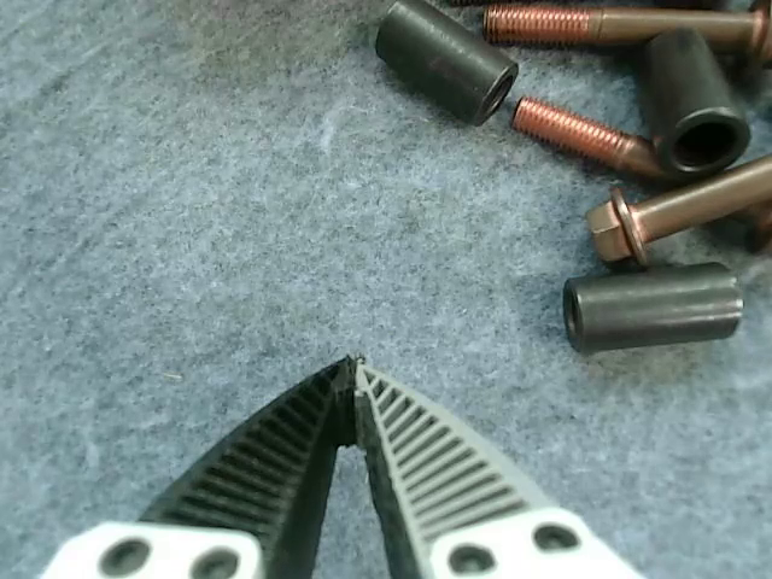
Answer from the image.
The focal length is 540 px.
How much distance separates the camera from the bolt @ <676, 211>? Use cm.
12.2 cm.
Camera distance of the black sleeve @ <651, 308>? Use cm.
It's about 11.9 cm away.
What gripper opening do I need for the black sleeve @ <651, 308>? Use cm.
1.7 cm
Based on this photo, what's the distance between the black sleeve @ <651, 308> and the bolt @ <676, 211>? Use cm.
Close to 2.3 cm.
